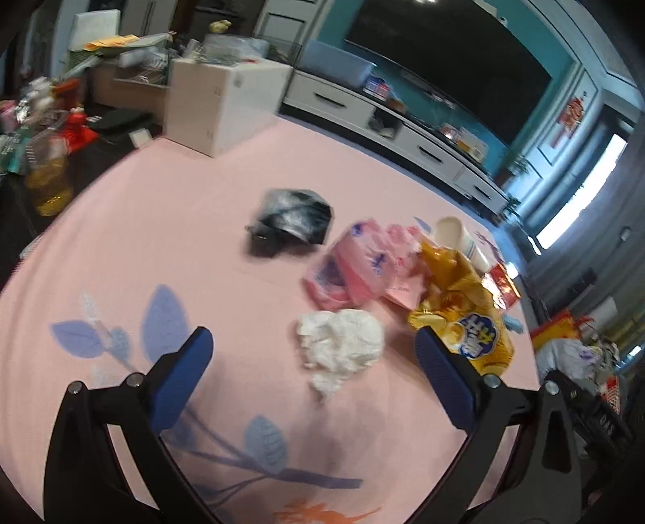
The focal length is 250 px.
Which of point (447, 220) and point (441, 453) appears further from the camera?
point (447, 220)

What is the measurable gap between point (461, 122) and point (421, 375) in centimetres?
232.2

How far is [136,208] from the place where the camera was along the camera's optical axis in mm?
193

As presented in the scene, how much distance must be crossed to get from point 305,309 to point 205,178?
18.5 centimetres

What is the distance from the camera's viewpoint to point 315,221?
0.215 metres

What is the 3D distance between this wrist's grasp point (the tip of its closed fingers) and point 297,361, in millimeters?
56

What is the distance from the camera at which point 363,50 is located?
1.412 m

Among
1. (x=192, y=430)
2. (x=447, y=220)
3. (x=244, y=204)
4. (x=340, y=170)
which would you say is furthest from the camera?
(x=340, y=170)

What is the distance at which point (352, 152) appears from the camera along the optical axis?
44.7 cm

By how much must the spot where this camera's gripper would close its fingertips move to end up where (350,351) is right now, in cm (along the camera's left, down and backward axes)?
(-2.6, 2.8, -2.9)

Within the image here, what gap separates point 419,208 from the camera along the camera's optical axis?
406mm

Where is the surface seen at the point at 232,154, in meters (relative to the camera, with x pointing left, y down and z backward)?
(0.108, -0.142, -0.302)

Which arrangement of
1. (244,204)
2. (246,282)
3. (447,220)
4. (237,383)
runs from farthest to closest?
(447,220)
(244,204)
(246,282)
(237,383)

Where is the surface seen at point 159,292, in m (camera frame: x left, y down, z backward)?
(0.115, 0.025, -0.159)

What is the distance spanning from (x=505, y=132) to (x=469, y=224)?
2096mm

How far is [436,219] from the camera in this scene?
410 millimetres

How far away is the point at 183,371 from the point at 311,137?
44.7 centimetres

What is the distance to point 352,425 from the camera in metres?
0.149

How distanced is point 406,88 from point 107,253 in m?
2.199

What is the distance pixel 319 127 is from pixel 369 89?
501mm

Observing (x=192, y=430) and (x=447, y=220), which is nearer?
(x=192, y=430)

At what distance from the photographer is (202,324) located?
15.9 cm

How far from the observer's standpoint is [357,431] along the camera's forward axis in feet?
0.483

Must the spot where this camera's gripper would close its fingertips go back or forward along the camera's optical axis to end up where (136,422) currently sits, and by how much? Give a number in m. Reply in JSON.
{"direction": "back", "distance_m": 0.087}

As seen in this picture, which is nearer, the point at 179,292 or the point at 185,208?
the point at 179,292

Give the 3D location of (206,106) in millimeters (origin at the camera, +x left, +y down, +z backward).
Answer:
(126, -182, -234)

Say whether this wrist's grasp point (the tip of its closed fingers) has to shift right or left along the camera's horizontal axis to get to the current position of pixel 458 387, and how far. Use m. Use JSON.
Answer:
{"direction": "right", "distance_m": 0.050}
